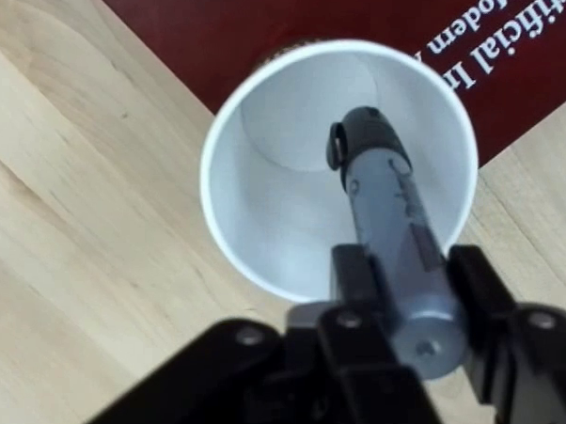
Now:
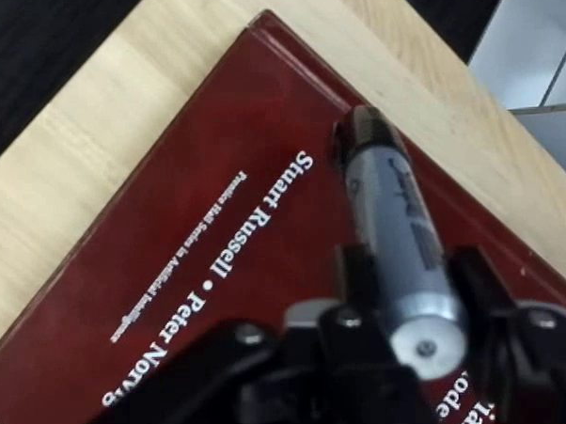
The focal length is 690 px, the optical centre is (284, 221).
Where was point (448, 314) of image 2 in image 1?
moved
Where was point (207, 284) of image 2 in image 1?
out of view
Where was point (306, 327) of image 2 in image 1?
on the gripper
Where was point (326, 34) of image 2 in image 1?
out of view
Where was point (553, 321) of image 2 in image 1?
on the gripper
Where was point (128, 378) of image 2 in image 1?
out of view
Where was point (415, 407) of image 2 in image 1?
on the gripper
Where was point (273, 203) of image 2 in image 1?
out of view
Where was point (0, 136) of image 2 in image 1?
out of view
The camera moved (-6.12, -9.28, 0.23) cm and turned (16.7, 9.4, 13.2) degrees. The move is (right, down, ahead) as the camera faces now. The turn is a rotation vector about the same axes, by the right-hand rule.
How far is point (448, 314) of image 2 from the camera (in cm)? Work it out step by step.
Same point in image 1: it moved, so can't triangulate
Depth by eye ~ 14.1 cm
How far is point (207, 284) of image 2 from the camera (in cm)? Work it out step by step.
Same point in image 1: out of view, so can't triangulate
Depth by eye ~ 28.8 cm
